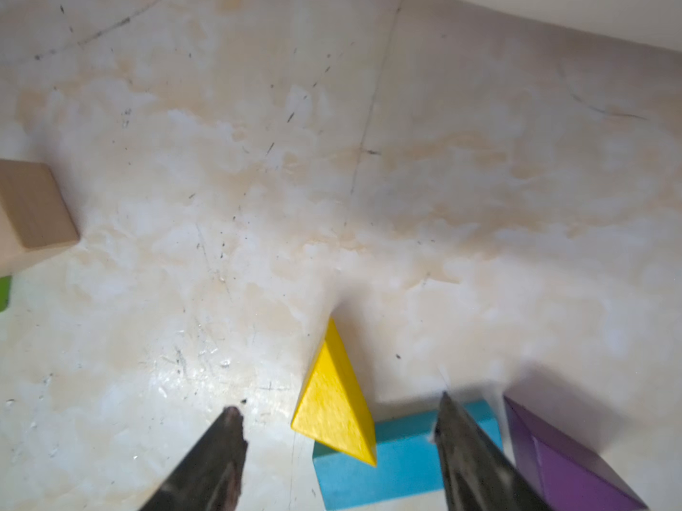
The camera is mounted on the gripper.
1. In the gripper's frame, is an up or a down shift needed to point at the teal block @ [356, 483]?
Down.
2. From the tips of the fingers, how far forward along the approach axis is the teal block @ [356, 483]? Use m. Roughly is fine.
0.03 m.
